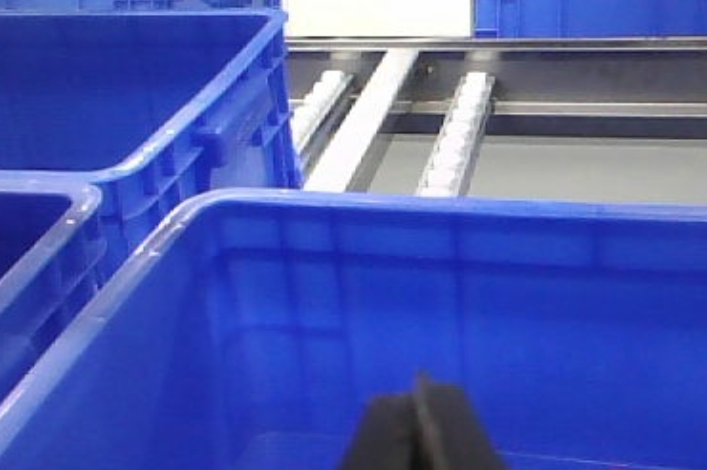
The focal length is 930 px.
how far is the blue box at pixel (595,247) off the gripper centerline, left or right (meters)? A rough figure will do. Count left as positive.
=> -0.09
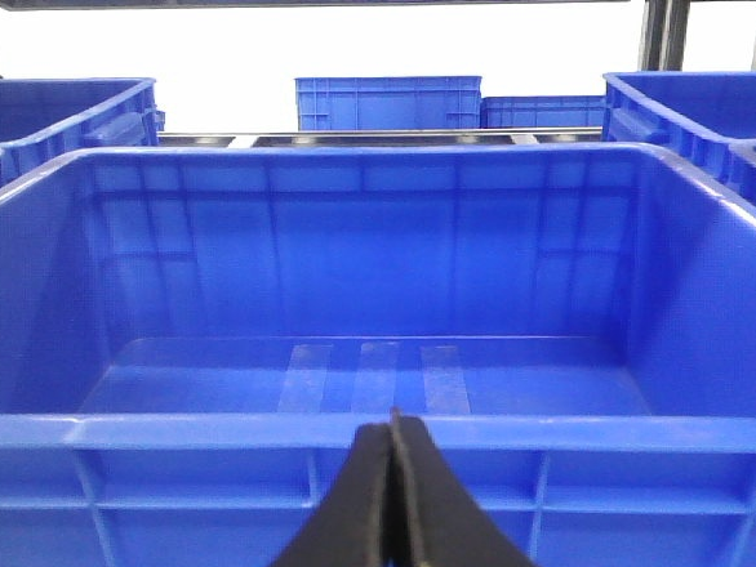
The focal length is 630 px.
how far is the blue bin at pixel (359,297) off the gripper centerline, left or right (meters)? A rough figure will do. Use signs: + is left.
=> +0.02
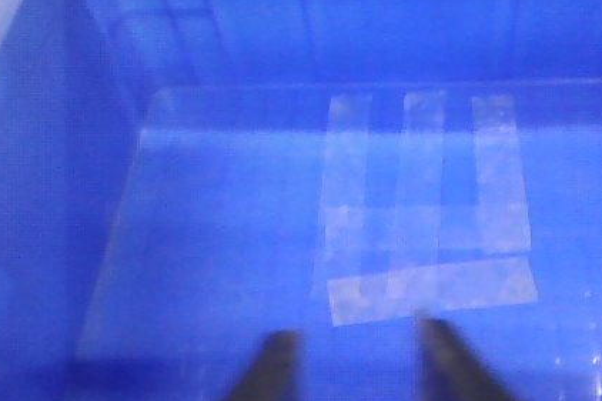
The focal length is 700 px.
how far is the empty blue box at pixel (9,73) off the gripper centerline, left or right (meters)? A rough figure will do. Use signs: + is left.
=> +0.17
